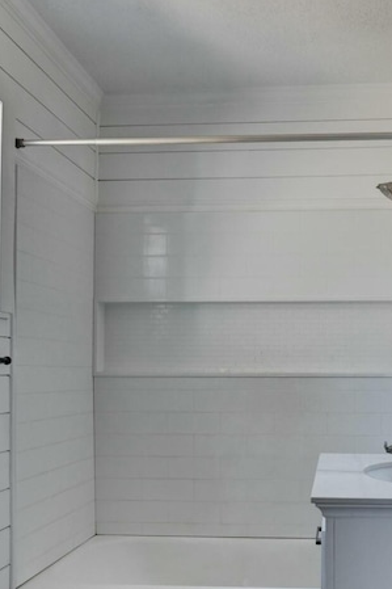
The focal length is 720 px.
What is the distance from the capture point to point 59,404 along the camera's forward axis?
3.31 m

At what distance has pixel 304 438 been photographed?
3.57 metres

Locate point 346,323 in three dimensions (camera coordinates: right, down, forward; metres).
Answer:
(0.77, 0.15, 3.64)

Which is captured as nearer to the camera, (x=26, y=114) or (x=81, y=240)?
(x=26, y=114)

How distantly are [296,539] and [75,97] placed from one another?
2.40m

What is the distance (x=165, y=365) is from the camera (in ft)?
12.3

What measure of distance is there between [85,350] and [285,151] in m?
1.43

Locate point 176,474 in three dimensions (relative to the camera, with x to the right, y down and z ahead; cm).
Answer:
(-10, 92, 366)

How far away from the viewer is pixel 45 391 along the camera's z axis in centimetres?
315

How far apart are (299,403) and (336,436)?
246 millimetres

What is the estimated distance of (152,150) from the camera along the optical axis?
385cm

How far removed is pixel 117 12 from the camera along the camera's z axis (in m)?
3.02

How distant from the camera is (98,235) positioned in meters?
3.87

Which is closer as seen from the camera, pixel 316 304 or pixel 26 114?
pixel 26 114

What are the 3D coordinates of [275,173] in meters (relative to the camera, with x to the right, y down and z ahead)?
(0.42, -0.62, 3.74)

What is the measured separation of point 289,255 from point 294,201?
0.91 feet

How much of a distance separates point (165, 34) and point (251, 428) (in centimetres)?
188

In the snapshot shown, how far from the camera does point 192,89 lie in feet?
12.4

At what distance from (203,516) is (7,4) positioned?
7.99 feet

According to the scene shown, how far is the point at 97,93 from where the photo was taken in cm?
385
